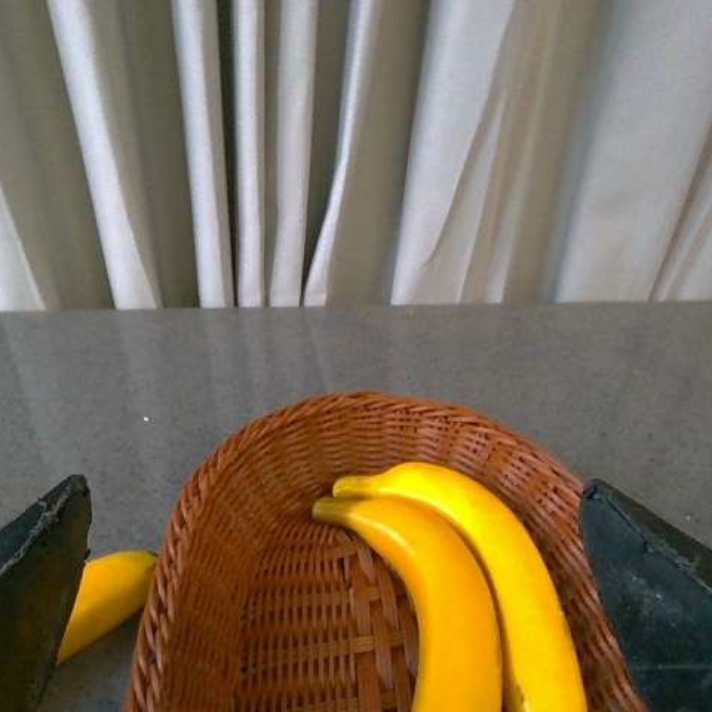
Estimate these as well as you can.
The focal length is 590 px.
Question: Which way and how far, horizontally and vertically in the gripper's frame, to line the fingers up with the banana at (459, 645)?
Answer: right by 7 centimetres; down by 18 centimetres

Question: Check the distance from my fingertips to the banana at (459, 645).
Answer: 21 centimetres

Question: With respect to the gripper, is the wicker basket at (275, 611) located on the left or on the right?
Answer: left

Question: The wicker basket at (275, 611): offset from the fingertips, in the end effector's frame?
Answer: left by 1 centimetre; down by 22 centimetres; forward by 14 centimetres

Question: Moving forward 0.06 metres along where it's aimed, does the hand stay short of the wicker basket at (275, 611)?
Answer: yes

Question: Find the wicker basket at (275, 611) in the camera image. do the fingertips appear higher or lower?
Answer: higher

